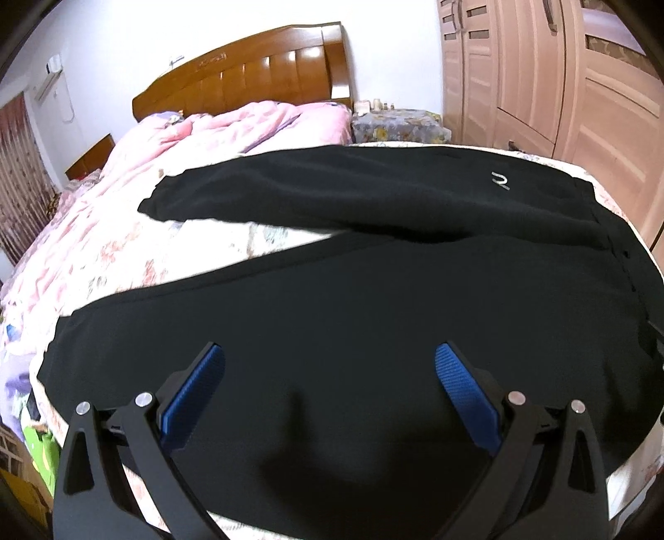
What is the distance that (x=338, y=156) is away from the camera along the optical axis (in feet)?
1.170

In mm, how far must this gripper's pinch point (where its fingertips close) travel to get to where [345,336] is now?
51

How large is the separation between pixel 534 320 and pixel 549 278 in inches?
2.01

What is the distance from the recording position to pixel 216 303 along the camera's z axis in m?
0.215

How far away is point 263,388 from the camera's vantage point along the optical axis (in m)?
0.162

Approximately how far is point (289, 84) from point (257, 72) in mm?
241

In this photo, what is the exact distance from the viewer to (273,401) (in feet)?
0.508

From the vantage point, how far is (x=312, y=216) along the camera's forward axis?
10.33 inches

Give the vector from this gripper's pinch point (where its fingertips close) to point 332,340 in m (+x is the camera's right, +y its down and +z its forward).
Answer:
(0.001, 0.013, 0.048)

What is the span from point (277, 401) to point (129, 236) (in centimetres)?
44.3

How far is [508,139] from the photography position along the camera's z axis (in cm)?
67.5

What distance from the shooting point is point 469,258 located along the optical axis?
19.6cm

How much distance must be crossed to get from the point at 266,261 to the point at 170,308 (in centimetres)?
11.1

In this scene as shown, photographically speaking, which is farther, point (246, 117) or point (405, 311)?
point (246, 117)

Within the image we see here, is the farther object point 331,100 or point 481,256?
point 331,100

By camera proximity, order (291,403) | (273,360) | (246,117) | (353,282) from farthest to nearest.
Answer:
(246,117) > (353,282) > (273,360) > (291,403)

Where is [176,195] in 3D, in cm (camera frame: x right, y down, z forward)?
(-29.5, -15.0, 41.1)

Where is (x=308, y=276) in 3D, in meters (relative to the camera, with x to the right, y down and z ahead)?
(-0.019, 0.002, 0.222)

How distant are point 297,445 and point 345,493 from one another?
0.044 meters

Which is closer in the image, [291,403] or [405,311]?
[291,403]

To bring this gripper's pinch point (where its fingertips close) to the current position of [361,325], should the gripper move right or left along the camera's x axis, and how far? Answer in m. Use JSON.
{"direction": "right", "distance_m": 0.022}

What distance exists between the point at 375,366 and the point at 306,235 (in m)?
0.158

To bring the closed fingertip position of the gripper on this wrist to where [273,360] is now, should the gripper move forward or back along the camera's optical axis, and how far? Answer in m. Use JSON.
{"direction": "forward", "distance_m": 0.044}

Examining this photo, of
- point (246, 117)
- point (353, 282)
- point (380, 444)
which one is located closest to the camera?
point (380, 444)

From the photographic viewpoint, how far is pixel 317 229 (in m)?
0.268

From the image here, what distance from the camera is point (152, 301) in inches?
8.92

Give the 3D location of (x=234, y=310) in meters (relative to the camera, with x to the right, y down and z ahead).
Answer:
(-0.083, 0.031, 0.209)
